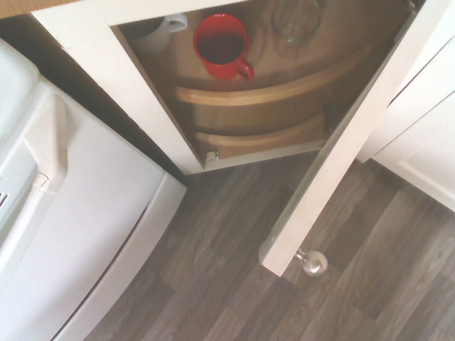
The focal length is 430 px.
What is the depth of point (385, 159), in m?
1.080
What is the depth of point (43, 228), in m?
0.580
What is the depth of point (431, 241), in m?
1.123
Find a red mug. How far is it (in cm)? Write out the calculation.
Position in the image: (220, 39)
Endpoints: (216, 14), (226, 79)
Span in the image = sqrt((226 - 216)^2 + (79 - 14)^2) = 66 px
True span ≈ 10.9 cm
Depth = focal length * true span / span in the image = 430 * 10.9 / 66 = 71.0 cm
